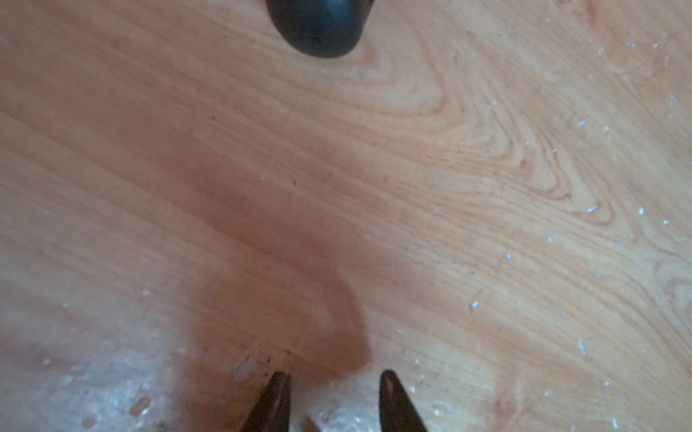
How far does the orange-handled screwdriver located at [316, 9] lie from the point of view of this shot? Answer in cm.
7.6 cm

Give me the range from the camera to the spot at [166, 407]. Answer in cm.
8.2 cm

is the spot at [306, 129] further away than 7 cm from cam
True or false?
True

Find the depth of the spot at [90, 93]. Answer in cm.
7.9 cm

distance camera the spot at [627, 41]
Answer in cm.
15.1 cm

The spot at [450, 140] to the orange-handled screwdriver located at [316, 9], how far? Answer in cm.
6.6 cm

